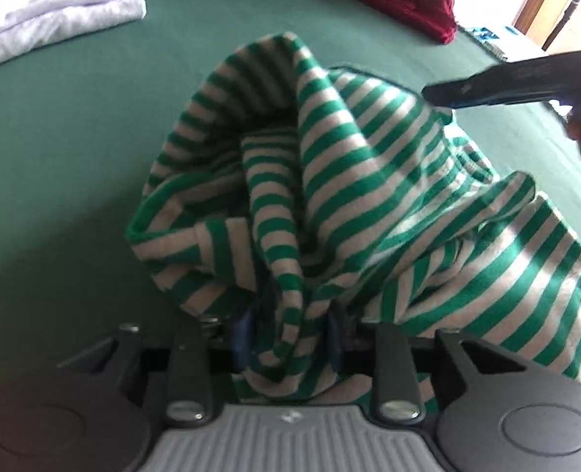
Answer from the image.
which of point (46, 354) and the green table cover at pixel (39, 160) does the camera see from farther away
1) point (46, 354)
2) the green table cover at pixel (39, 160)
2) the green table cover at pixel (39, 160)

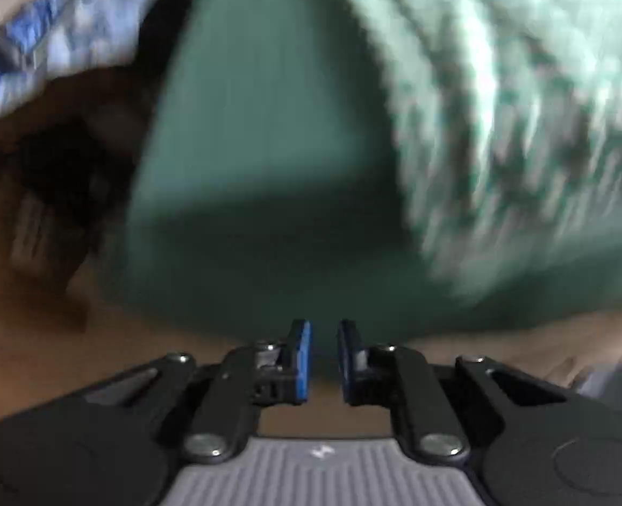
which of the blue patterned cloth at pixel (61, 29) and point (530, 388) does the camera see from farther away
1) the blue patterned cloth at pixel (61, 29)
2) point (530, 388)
1) the blue patterned cloth at pixel (61, 29)

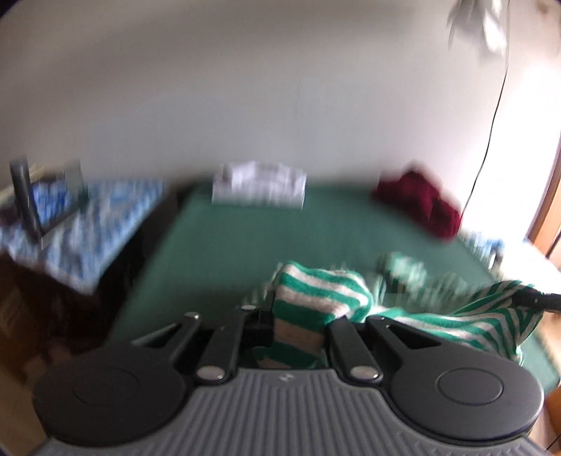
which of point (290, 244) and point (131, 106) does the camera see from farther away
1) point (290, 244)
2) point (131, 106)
2) point (131, 106)

